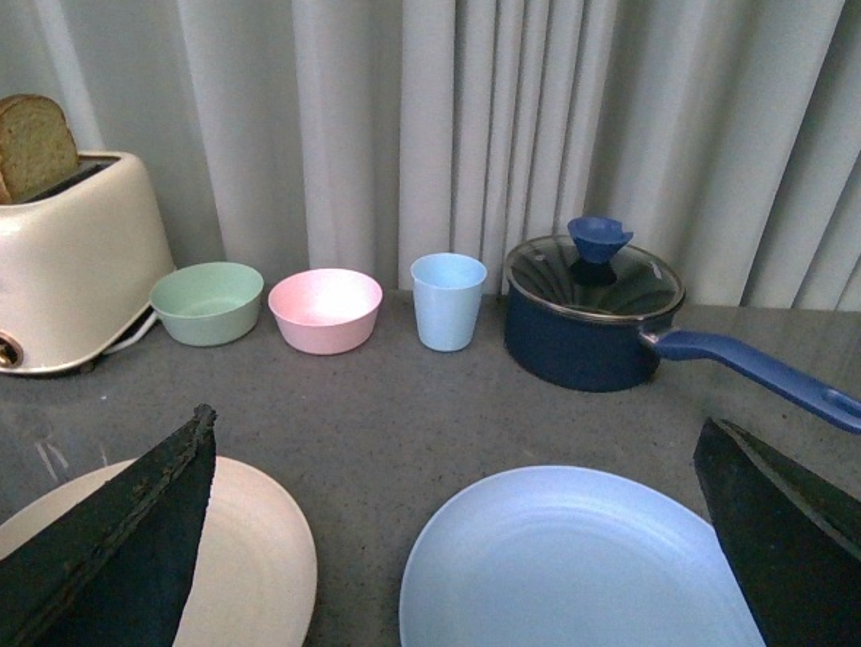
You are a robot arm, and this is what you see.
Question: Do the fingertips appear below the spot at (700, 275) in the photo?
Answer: Yes.

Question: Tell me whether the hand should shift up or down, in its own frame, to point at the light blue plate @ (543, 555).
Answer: Shift down.

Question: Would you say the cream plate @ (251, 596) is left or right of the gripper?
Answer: Easy: left.

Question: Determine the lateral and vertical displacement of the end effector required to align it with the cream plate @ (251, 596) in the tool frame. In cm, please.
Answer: Shift 10.1 cm left and 26.2 cm down.

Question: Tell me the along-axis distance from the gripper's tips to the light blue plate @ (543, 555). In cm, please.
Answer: About 17.5 cm.

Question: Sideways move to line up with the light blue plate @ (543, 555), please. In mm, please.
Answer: That's 85 mm right.

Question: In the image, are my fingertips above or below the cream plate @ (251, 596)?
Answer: The fingertips appear above the cream plate @ (251, 596) in the image.

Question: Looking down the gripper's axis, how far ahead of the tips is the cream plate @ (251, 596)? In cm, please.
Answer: 14.0 cm.

